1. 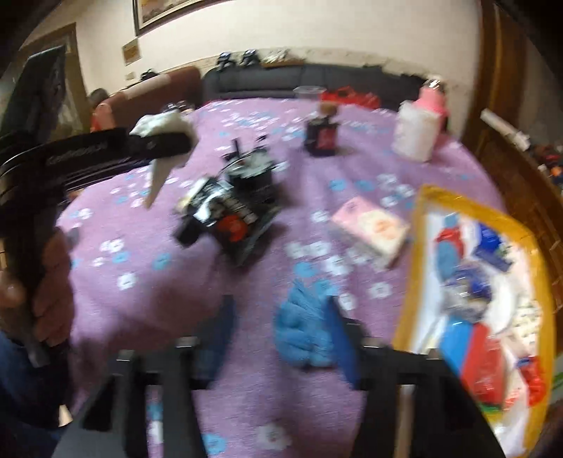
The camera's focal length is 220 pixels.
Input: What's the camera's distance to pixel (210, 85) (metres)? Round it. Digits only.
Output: 1.31
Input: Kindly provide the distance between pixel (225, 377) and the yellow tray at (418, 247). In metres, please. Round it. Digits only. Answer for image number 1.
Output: 0.21
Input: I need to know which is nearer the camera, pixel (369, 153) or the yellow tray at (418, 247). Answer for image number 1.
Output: yellow tray at (418, 247)
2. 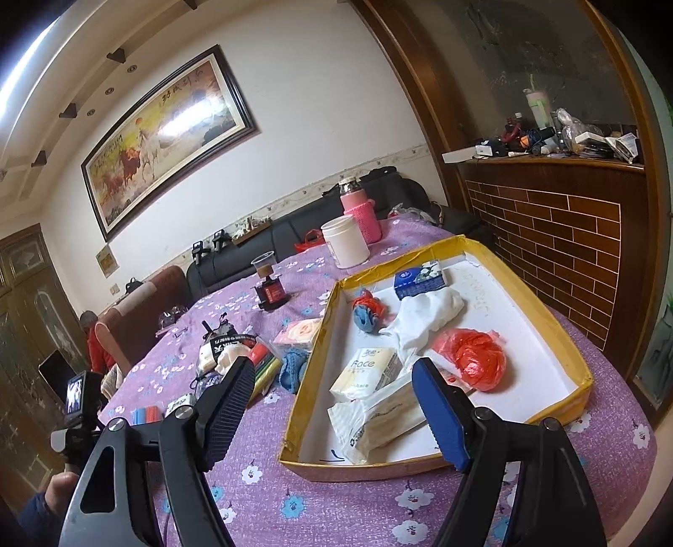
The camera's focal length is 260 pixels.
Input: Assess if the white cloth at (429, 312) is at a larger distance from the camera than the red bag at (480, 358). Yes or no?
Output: Yes
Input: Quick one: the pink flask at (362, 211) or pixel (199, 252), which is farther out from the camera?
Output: pixel (199, 252)
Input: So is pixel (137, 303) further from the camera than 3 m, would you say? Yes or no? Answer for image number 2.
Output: No
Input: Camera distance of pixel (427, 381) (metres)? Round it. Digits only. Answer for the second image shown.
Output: 0.10
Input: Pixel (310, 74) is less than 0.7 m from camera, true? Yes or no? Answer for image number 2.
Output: No
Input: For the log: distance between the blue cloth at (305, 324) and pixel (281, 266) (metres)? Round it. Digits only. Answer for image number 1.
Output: 0.07
